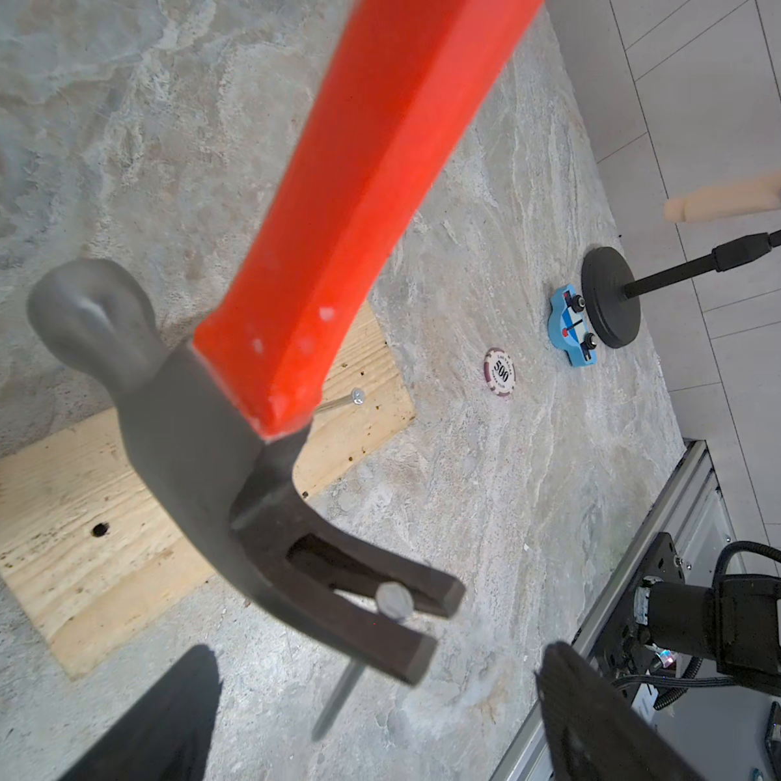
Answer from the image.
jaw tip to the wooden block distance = 5.0 inches.
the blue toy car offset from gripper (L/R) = Right by 7.4 inches.
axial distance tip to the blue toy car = 13.9 inches.
